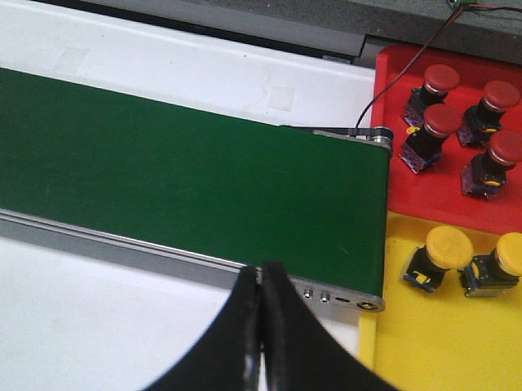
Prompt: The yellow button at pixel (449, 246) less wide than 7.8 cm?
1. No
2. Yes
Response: 2

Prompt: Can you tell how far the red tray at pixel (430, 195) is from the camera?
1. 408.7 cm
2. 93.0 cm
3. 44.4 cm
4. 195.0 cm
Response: 3

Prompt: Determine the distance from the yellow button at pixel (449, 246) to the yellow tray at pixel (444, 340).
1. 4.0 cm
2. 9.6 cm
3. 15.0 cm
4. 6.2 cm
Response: 2

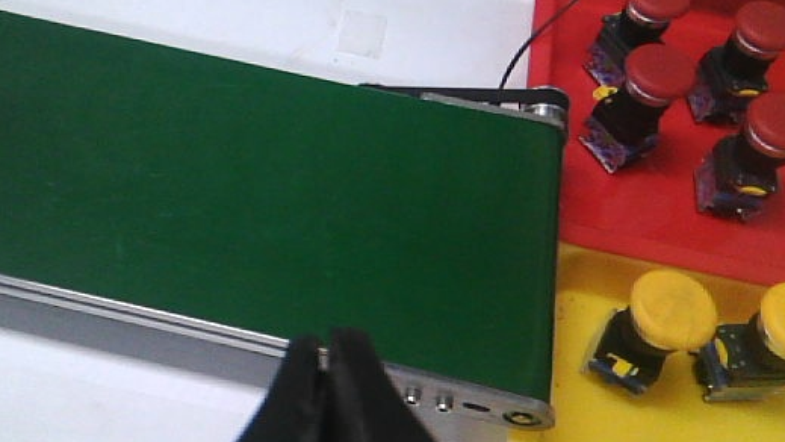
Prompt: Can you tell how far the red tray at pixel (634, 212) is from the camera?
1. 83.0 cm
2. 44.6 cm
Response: 2

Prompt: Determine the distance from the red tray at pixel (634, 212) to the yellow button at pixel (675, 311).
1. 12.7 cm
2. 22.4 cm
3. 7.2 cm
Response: 1

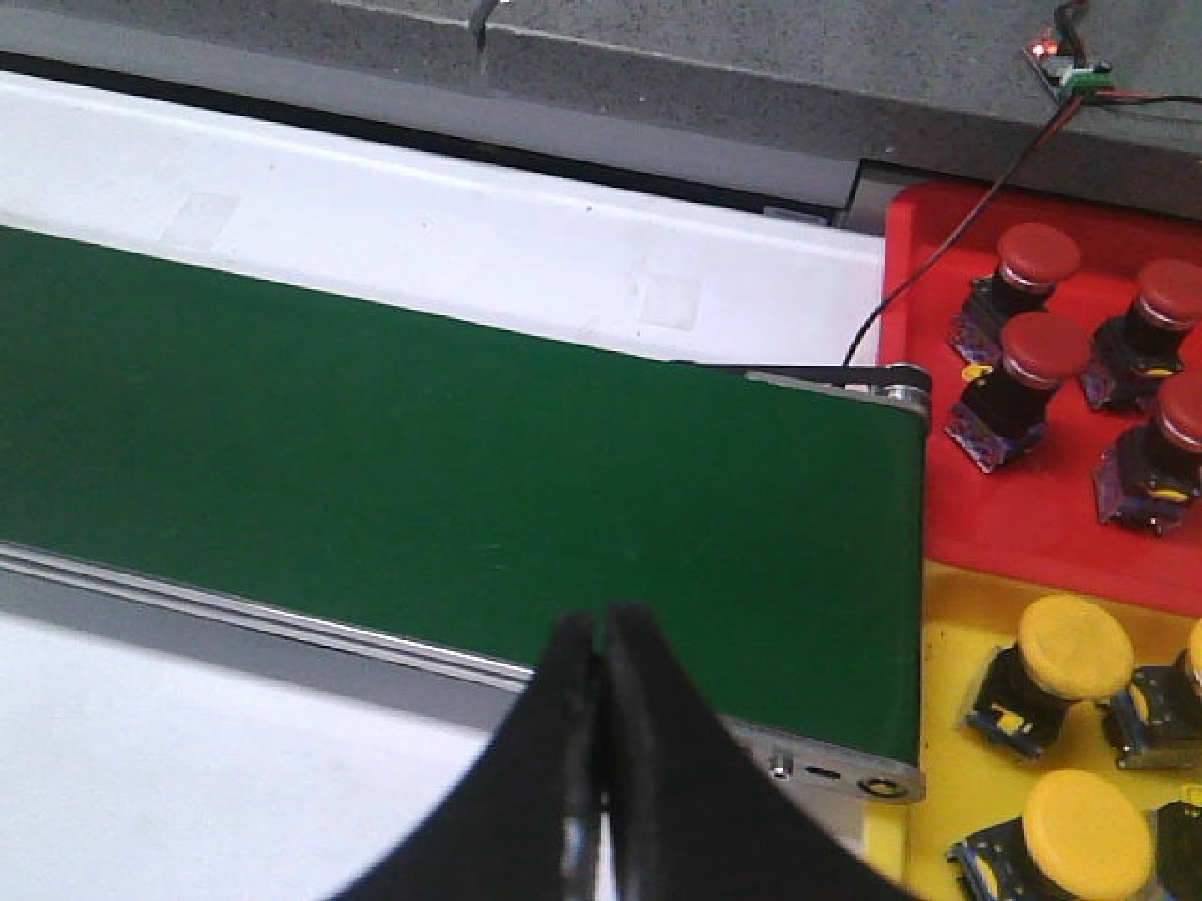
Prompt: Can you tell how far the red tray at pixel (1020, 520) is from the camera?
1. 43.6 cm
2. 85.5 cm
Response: 1

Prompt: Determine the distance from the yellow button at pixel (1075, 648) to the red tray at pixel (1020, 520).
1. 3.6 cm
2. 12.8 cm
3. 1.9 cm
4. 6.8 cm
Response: 2

